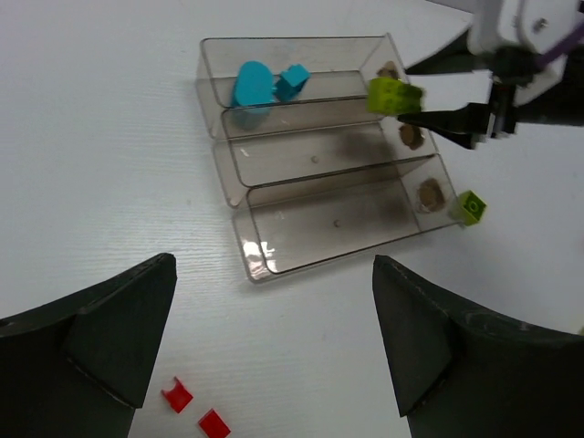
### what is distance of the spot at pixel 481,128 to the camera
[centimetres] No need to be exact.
Approx. 26 centimetres.

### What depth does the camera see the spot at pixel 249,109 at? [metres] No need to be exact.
Approx. 0.34 metres.

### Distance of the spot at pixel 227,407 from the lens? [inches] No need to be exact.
Approx. 12 inches.

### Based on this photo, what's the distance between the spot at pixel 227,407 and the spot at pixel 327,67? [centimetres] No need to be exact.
Approx. 40 centimetres.

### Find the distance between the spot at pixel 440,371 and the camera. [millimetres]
Approx. 83 millimetres.

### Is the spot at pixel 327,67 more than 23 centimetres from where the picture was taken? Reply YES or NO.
YES.

